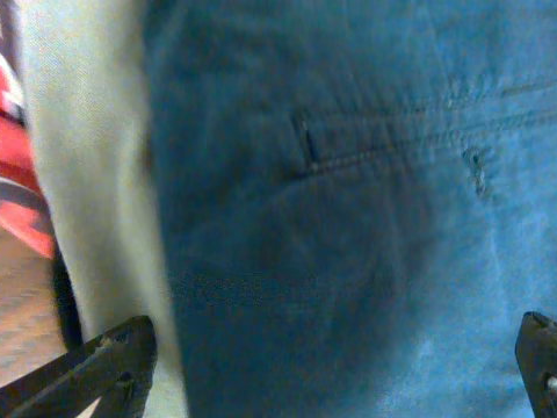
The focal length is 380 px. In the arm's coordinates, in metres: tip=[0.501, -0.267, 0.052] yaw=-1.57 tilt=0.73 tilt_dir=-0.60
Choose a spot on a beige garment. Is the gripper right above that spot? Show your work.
Beige garment: at (82, 42)
Going straight down, the gripper lands at: (307, 334)
Offset right in the picture: about -0.062 m
Offset up in the picture: about 0.075 m
Picture right, in the arm's axes = (cos(yaw), sin(yaw)) = (cos(-1.57), sin(-1.57)) = (0.001, -1.000)
Picture up, in the arm's axes = (-sin(yaw), cos(yaw)) = (1.000, 0.001)
Move = offset right * picture right + offset up * picture up = -0.062 * (0.001, -1.000) + 0.075 * (1.000, 0.001) = (0.075, 0.062) m
Target = tip + move = (0.501, -0.267) + (0.075, 0.062) = (0.576, -0.205) m
Distance to move = sqrt(0.075^2 + 0.062^2) = 0.097 m
Lined up (within 0.02 m)? 0.097 >= 0.02, so no
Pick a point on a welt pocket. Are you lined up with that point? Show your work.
Welt pocket: at (351, 138)
Going straight down, the gripper lands at: (307, 334)
Offset right in the picture: about 0.012 m
Offset up in the picture: about 0.060 m
Picture right, in the arm's axes = (cos(yaw), sin(yaw)) = (cos(-1.57), sin(-1.57)) = (0.001, -1.000)
Picture up, in the arm's axes = (-sin(yaw), cos(yaw)) = (1.000, 0.001)
Move = offset right * picture right + offset up * picture up = 0.012 * (0.001, -1.000) + 0.060 * (1.000, 0.001) = (0.060, -0.012) m
Target = tip + move = (0.501, -0.267) + (0.060, -0.012) = (0.561, -0.279) m
Distance to move = sqrt(0.060^2 + (-0.012)^2) = 0.061 m
Lined up (within 0.02 m)? 0.061 >= 0.02, so no
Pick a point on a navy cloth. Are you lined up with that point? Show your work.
Navy cloth: at (412, 185)
Going straight down, the gripper lands at: (307, 334)
Offset right in the picture: about 0.036 m
Offset up in the picture: about 0.047 m
Picture right, in the arm's axes = (cos(yaw), sin(yaw)) = (cos(-1.57), sin(-1.57)) = (0.001, -1.000)
Picture up, in the arm's axes = (-sin(yaw), cos(yaw)) = (1.000, 0.001)
Move = offset right * picture right + offset up * picture up = 0.036 * (0.001, -1.000) + 0.047 * (1.000, 0.001) = (0.047, -0.036) m
Target = tip + move = (0.501, -0.267) + (0.047, -0.036) = (0.548, -0.303) m
Distance to move = sqrt(0.047^2 + (-0.036)^2) = 0.059 m
Lined up (within 0.02 m)? 0.059 >= 0.02, so no
